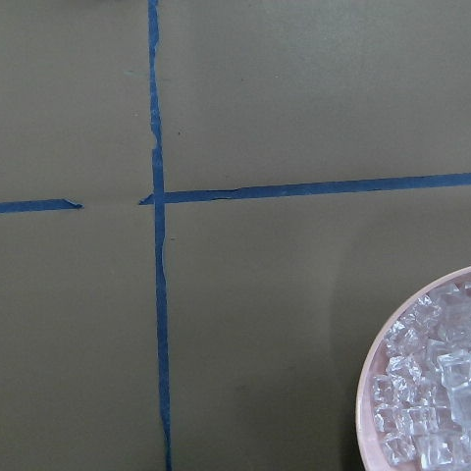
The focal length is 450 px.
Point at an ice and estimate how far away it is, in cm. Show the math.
Location: (397, 446)
Opposite edges: (384, 453), (411, 442)
Span in the image = √((411 − 384)² + (453 − 442)²) = 29 px
Actual span ≈ 2.2 cm
Depth = focal length × actual span / span in the image = 450 × 2.2 / 29 = 34.1 cm
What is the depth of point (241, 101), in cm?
40.5
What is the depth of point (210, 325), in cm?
40.4
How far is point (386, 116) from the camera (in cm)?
38.9
